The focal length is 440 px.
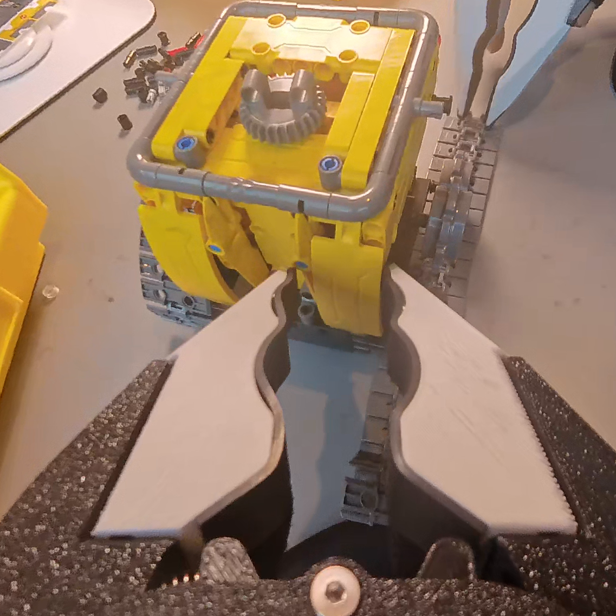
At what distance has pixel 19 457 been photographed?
0.759 ft

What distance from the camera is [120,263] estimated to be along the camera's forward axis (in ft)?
0.915

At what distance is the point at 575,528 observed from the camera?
5.9cm

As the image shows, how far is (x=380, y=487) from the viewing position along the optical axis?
0.587 feet

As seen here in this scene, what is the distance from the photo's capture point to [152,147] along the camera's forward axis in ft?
0.494

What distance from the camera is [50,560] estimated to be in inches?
2.43

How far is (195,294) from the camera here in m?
0.182

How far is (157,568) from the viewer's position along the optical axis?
60mm

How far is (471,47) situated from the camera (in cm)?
25.4
